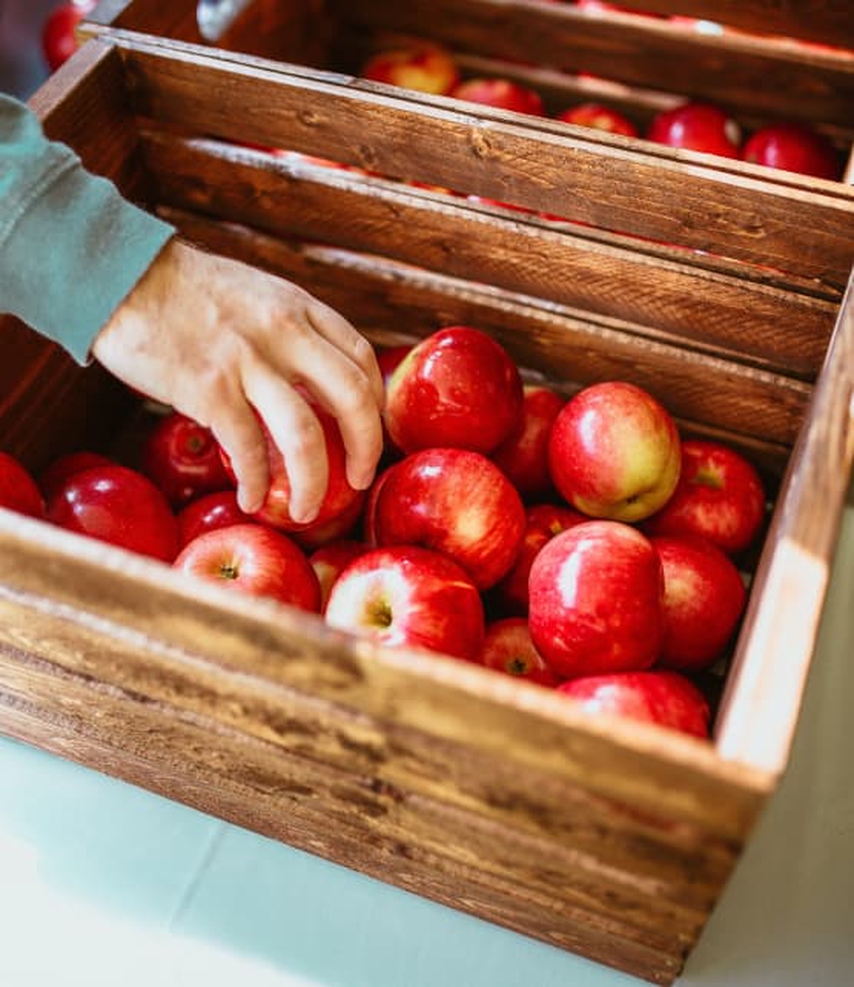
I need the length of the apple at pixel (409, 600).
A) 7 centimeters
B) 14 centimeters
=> A
